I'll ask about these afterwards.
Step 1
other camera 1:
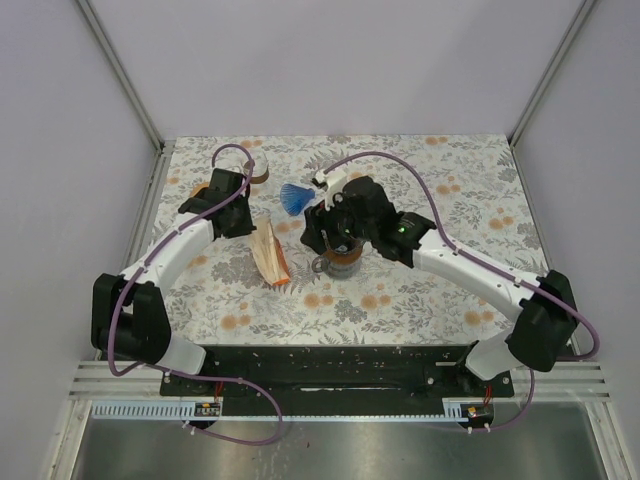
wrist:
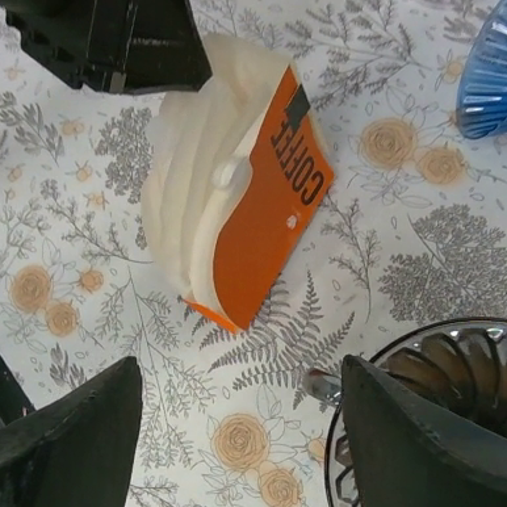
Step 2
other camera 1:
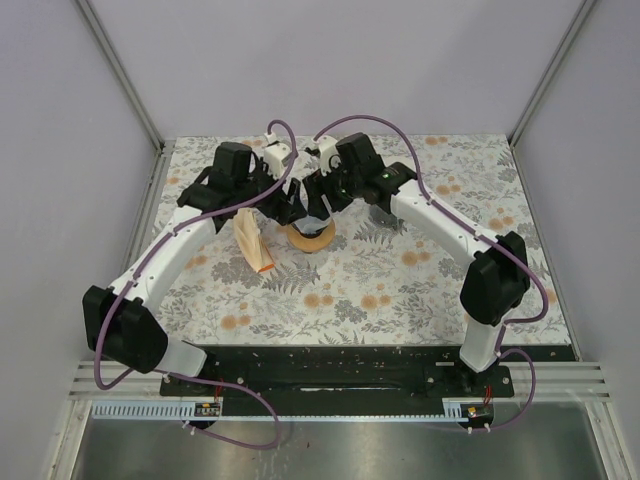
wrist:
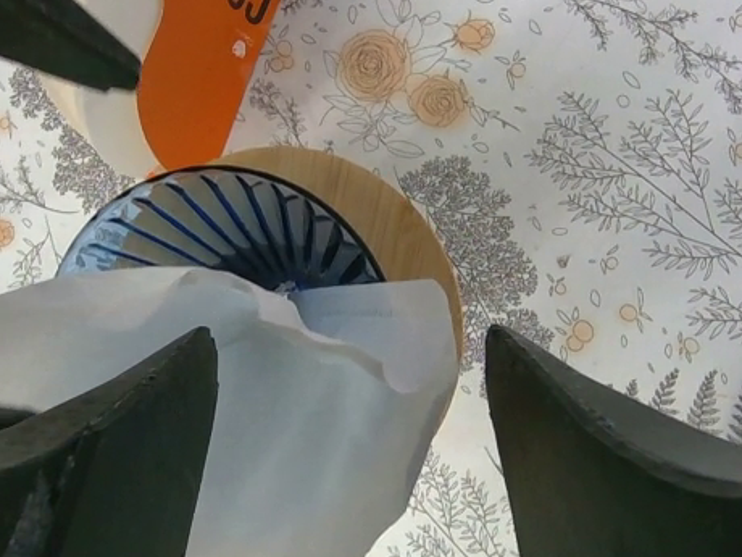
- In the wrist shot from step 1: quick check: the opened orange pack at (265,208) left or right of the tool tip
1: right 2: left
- 1
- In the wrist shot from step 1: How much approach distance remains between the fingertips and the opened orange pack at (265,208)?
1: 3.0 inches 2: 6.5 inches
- 2
